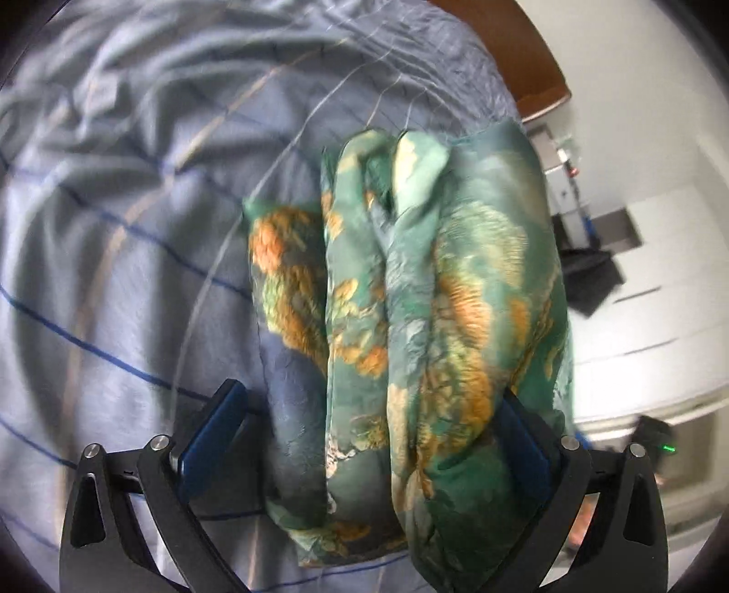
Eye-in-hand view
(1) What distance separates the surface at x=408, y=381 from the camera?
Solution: 0.086 m
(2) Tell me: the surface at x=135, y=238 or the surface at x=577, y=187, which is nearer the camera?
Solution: The surface at x=135, y=238
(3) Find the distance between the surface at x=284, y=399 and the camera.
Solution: 0.099 m
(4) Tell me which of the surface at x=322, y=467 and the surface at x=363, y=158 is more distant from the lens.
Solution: The surface at x=363, y=158
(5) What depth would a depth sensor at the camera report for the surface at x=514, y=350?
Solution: 0.078 m
